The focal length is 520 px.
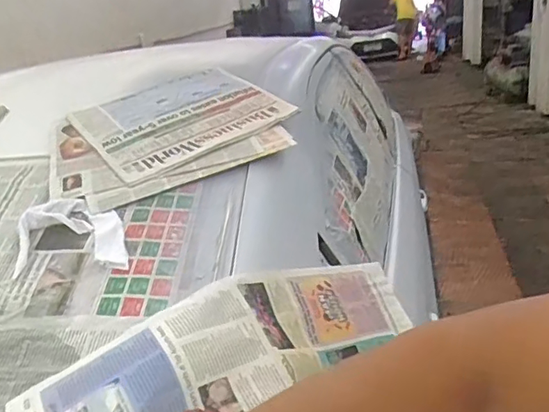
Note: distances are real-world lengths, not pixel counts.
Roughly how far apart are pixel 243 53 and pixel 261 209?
657mm

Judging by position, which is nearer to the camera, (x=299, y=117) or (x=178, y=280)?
(x=178, y=280)

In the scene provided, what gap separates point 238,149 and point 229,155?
19 mm

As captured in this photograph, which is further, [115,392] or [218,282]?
[218,282]

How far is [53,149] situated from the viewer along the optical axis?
82.6 centimetres

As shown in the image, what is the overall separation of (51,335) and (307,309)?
30.2 centimetres

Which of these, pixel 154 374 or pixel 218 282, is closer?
pixel 154 374

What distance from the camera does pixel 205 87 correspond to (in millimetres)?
964

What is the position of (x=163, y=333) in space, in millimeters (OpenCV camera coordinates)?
(-116, 134, 546)

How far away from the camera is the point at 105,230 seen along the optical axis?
68.2 cm

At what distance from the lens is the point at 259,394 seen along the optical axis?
530mm

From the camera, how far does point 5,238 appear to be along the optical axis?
69.0cm

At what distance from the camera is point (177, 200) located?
71.7 centimetres

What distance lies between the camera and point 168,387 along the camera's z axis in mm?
497

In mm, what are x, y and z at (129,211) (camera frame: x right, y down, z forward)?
(-196, 8, 703)

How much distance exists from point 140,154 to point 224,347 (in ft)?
1.22

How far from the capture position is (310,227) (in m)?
0.79

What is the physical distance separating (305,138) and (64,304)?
1.500ft

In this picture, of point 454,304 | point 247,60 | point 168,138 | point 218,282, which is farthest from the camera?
point 454,304

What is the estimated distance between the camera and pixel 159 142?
0.82m

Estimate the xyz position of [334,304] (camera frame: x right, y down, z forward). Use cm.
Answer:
(7.9, 13.0, 69.0)

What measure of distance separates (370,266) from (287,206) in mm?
152

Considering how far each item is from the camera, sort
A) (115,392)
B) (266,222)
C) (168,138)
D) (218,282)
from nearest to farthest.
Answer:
(115,392)
(218,282)
(266,222)
(168,138)
